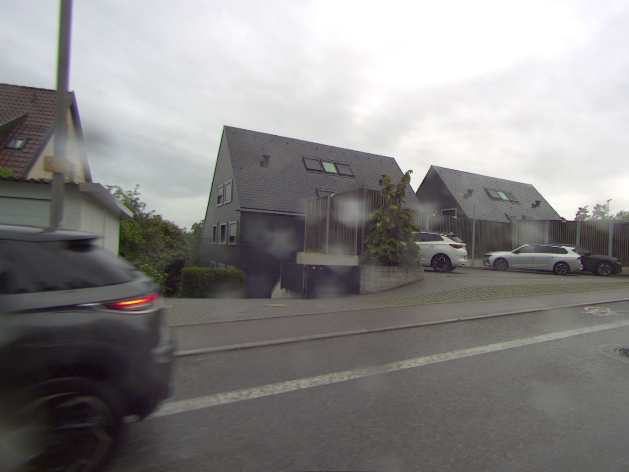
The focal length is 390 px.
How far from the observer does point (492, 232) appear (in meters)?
22.7

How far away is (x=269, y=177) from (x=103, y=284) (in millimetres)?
24969

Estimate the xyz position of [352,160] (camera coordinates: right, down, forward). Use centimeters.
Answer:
(324, -618, 3298)

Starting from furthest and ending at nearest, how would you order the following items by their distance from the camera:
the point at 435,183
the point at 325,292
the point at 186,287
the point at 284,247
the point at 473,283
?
the point at 435,183, the point at 284,247, the point at 325,292, the point at 473,283, the point at 186,287

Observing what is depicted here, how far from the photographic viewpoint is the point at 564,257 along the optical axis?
18.2 m

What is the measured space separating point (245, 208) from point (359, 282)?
505 inches

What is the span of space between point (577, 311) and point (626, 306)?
1.96 meters

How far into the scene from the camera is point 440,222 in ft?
68.7

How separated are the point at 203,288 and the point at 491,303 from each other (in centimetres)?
749

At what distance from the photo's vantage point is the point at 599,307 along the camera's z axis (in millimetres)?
8529

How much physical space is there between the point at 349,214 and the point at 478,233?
1199 cm

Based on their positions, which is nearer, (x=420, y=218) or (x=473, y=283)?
(x=473, y=283)

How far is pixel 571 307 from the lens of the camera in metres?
8.39

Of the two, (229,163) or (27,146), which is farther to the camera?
(229,163)

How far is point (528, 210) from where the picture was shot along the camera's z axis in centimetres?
3929

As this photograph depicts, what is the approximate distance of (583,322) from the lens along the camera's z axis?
6.81 m

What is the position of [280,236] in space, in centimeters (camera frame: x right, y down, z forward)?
(-220, 4, 2497)

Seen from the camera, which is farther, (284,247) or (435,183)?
(435,183)

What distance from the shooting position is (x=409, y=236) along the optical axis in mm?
13532

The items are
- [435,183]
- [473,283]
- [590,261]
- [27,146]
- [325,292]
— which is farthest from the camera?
[435,183]

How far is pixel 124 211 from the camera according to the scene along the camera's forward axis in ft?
49.5

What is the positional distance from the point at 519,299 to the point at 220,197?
2298cm

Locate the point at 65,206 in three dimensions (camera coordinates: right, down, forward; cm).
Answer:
(-540, -61, 875)
